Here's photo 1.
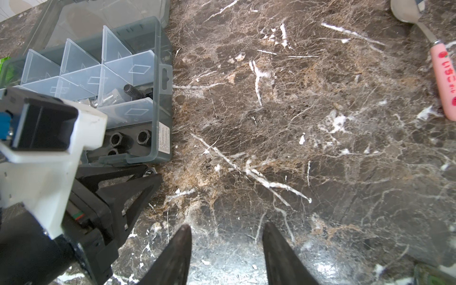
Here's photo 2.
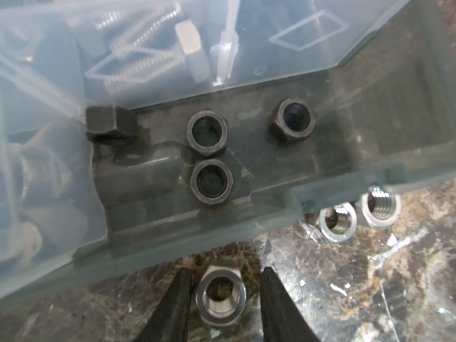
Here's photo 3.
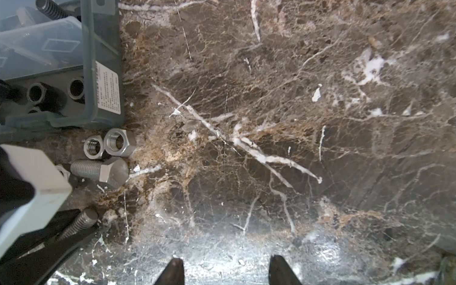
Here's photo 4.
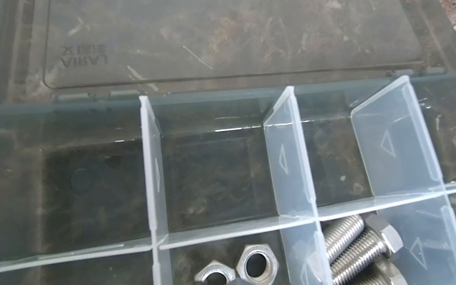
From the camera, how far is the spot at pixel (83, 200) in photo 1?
13.6 cm.
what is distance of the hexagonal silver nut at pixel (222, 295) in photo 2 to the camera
10.0 cm.
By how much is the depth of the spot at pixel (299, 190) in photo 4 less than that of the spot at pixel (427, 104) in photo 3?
3.1 cm.
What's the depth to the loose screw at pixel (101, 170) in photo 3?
17.3 cm.
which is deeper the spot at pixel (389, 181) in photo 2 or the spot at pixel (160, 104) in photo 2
The spot at pixel (160, 104) in photo 2.
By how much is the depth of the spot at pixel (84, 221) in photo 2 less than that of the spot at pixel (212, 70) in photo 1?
17.1 cm.
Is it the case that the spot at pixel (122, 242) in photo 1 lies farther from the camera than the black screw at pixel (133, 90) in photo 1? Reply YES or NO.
NO.
